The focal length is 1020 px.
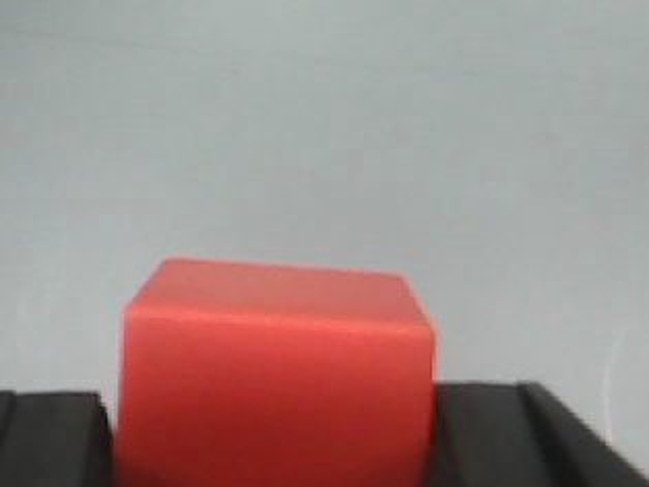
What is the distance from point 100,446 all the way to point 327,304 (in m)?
0.03

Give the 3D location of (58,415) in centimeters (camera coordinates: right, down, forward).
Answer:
(-2.6, 1.7, 10.1)

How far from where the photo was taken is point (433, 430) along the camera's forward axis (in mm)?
101

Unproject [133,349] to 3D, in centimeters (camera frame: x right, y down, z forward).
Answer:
(-1.8, 1.0, 9.8)

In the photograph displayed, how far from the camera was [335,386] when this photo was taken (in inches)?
3.85

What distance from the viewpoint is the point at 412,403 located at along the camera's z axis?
0.326 ft

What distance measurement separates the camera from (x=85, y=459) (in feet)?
0.31

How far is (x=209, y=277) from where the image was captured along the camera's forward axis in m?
0.12

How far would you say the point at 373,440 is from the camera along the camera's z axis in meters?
0.10

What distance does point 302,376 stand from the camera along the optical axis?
3.84 inches

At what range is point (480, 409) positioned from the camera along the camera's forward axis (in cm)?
10.2

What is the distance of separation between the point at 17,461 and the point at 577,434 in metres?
0.05

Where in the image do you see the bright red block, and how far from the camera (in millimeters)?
[275, 450], 99 millimeters
